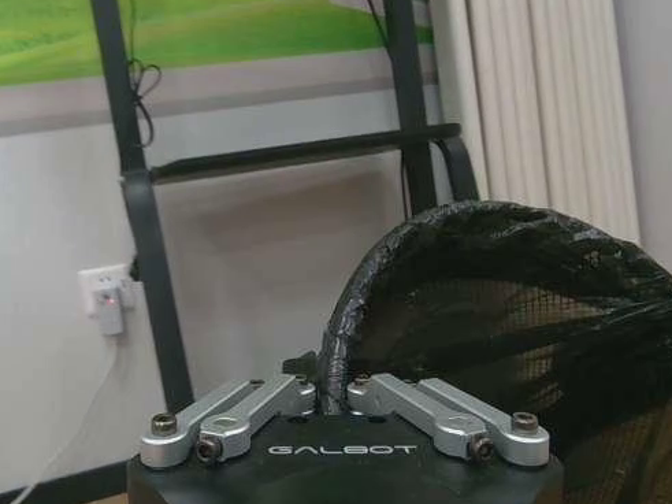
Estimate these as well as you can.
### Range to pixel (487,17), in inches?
About 33.7in.

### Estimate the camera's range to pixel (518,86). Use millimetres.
About 884mm.

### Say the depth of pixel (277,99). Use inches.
About 33.6in.

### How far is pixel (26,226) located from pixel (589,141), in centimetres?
About 97.6cm.

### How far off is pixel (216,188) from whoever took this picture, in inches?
About 32.8in.

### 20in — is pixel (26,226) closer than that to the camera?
No.

